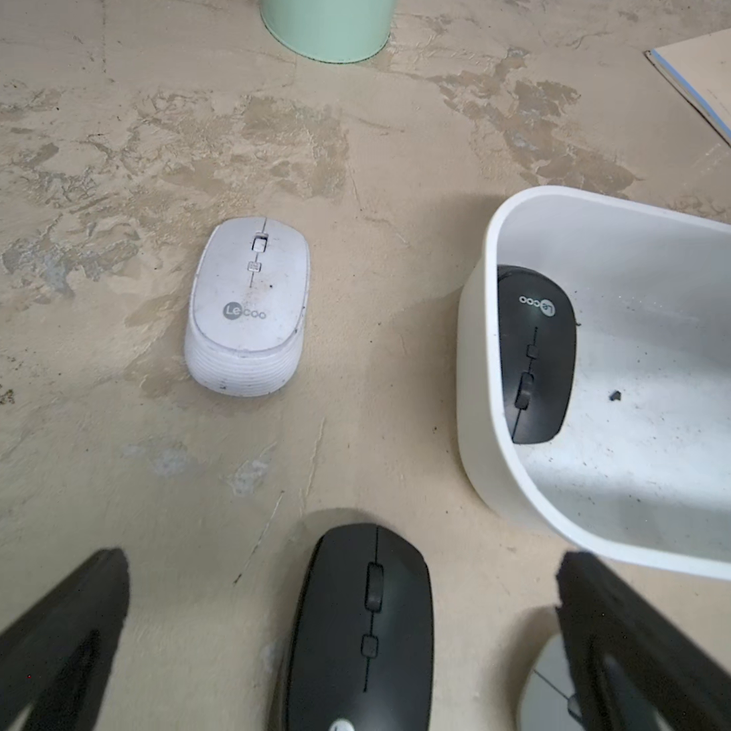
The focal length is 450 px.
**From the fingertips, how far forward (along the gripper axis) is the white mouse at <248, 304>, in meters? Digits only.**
0.130

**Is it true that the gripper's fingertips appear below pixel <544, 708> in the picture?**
no

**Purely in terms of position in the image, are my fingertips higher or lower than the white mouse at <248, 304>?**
lower

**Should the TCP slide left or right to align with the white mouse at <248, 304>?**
left

